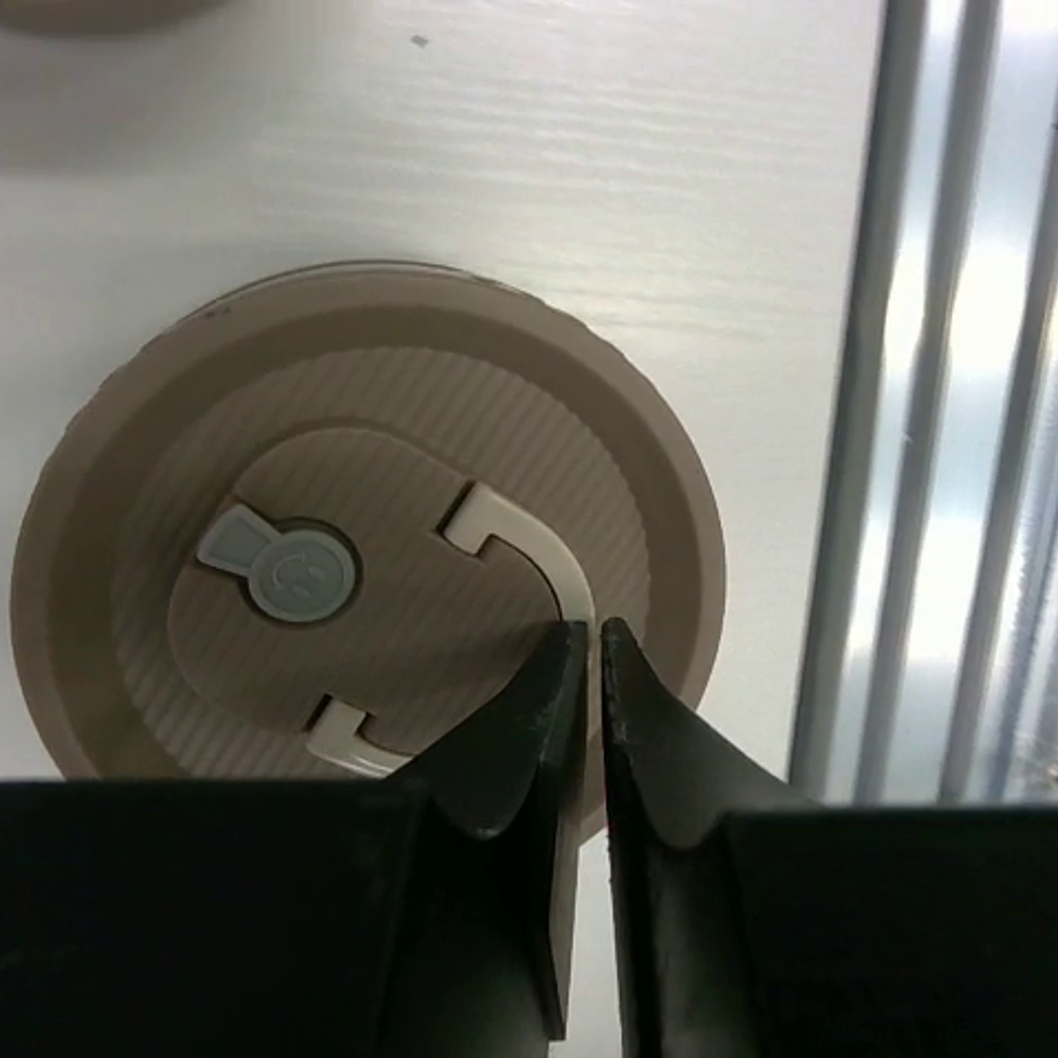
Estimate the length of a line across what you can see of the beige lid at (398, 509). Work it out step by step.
Physical span ≈ 10.3 cm
Endpoints: (13, 595), (689, 445)
Apparent span = sqrt((689 - 13)^2 + (595 - 445)^2) = 692 px
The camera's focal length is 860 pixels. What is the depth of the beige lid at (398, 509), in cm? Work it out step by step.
Distance = focal length * physical span / apparent span = 860 * 10.3 / 692 = 12.8 cm
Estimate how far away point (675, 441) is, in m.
0.14
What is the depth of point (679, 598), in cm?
14.7
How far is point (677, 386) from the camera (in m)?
0.21
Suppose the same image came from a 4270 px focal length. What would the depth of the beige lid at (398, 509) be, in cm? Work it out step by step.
Distance = focal length * physical span / apparent span = 4270 * 10.3 / 692 = 63.6 cm
